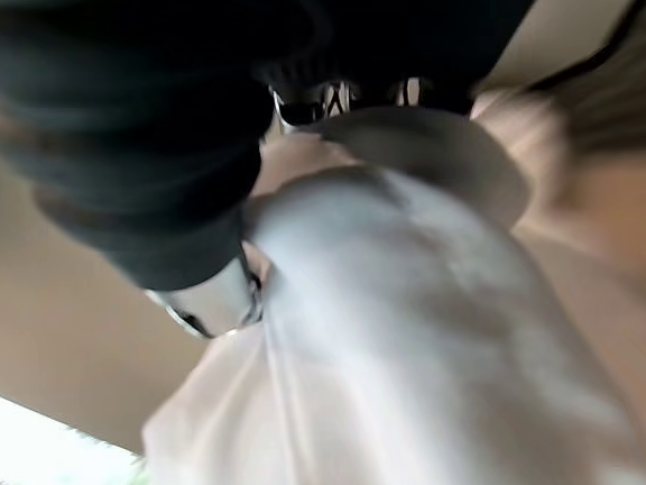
**The surface at [314, 193] from the surface at [210, 301], distance in mm? Leave out the unit.**
41

**In terms of distance to the camera, which is greater: the surface at [210, 301] or the surface at [218, 159]?**
surface at [210, 301]

**Tell me which of the surface at [457, 294] and the surface at [242, 384] sits nearer to the lens.**
surface at [457, 294]

**What's the z-distance of the surface at [527, 291] from the camera in mm? Leave out the unit.**
104

**How far back from the lens is the surface at [44, 156] in mm? Leave out the unit.**
52

